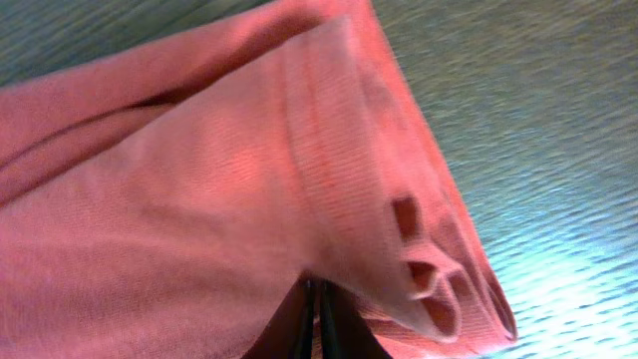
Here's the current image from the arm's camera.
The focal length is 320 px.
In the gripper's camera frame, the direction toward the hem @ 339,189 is up.
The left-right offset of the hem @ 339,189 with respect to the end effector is 0.6 cm right.
